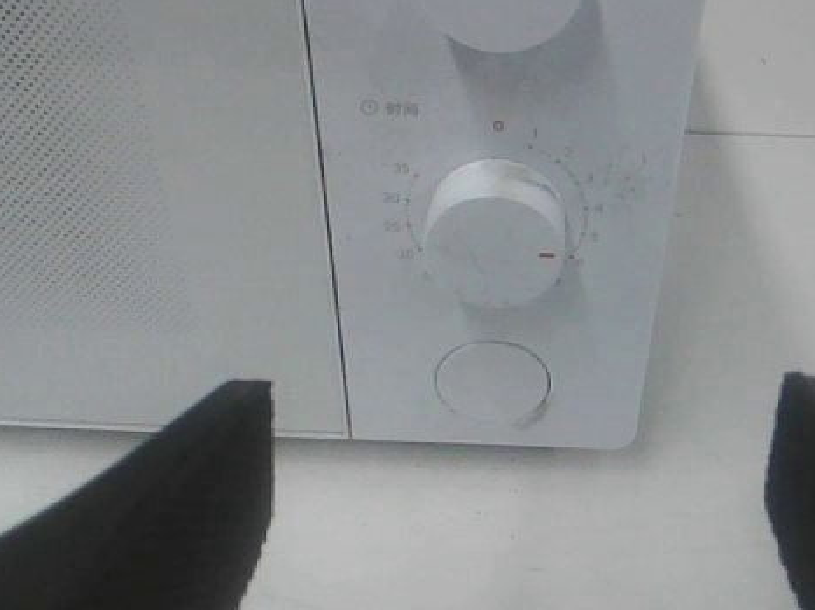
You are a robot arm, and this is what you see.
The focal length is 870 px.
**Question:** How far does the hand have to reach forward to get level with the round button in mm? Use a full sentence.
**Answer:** The remaining forward travel before the fingers are even with the round button is 130 millimeters.

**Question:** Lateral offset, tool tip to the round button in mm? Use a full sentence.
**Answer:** Centering the tool tip on the round button calls for a sideways translation of 7 millimeters to the left.

